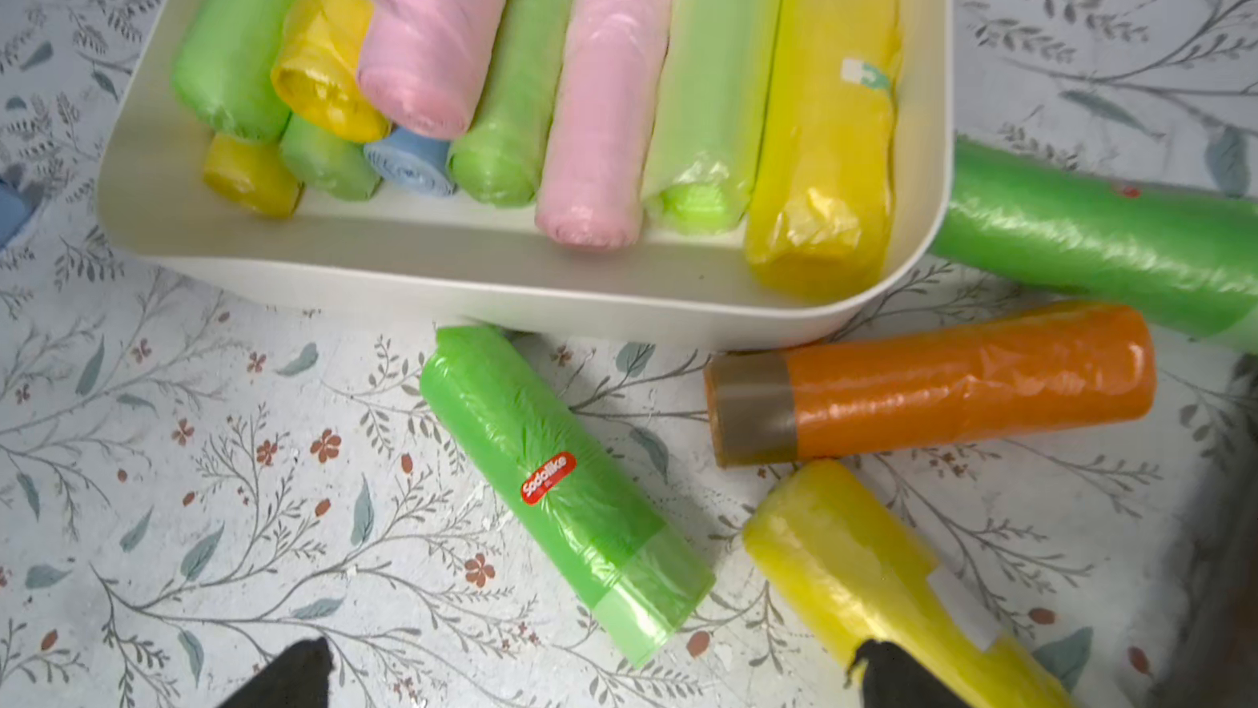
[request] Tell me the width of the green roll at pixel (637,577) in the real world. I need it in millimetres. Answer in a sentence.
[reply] A gripper closing on the green roll at pixel (637,577) needs an opening of about 44 millimetres.
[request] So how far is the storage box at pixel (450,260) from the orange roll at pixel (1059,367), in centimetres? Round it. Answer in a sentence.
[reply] The orange roll at pixel (1059,367) lies at a distance from the storage box at pixel (450,260) of about 27 centimetres.
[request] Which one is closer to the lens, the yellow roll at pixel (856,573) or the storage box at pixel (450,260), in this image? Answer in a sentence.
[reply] Depth-wise, of the yellow roll at pixel (856,573) and the storage box at pixel (450,260), the nearer is the yellow roll.
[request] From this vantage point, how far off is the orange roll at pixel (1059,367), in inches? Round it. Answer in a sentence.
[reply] Measured from the camera, the orange roll at pixel (1059,367) is 7 inches away.
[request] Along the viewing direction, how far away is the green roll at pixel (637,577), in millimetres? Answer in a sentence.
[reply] From where the picture was taken, the green roll at pixel (637,577) is about 197 millimetres away.
